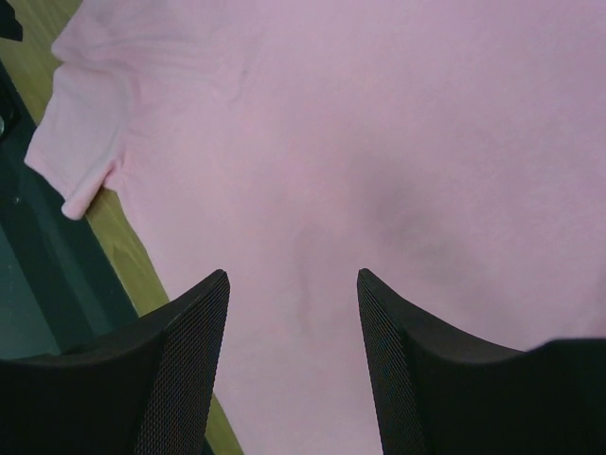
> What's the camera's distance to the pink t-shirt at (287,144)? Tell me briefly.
Looks like 30.8 cm.
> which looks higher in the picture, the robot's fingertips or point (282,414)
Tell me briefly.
The robot's fingertips are higher in the picture.
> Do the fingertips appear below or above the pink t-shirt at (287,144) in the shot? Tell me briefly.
The fingertips appear below the pink t-shirt at (287,144) in the shot.
